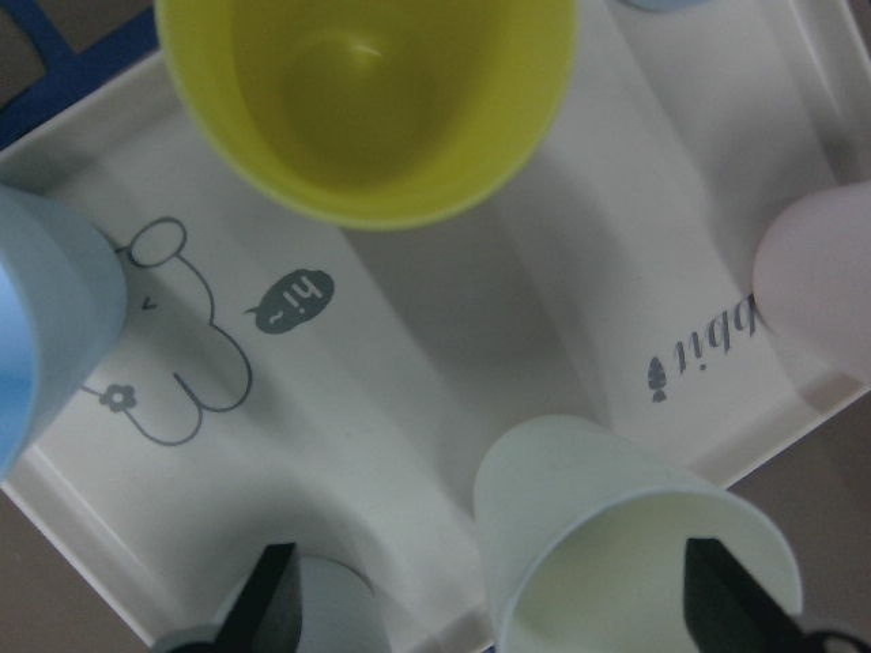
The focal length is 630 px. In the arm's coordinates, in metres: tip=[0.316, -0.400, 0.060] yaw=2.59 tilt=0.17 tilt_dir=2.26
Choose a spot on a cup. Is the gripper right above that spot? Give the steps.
Cup: pixel (61, 278)
Spot straight below the gripper: (488, 555)
Error right in the image ≈ -0.092 m
Error up in the image ≈ 0.074 m
Image right, in the arm's axes = (cos(yaw), sin(yaw)) = (cos(2.59), sin(2.59)) = (-0.852, 0.524)
Image up, in the arm's axes = (-sin(yaw), cos(yaw)) = (-0.524, -0.852)
Move = error right × image right + error up × image up = -0.092 × (-0.852, 0.524) + 0.074 × (-0.524, -0.852) = (0.040, -0.111) m
New position = tip + move = (0.316, -0.400) + (0.040, -0.111) = (0.356, -0.511) m
Length of the move = √(0.040² + (-0.111)²) = 0.118 m
Lined up (within 0.02 m)? 0.118 ≥ 0.02, so no
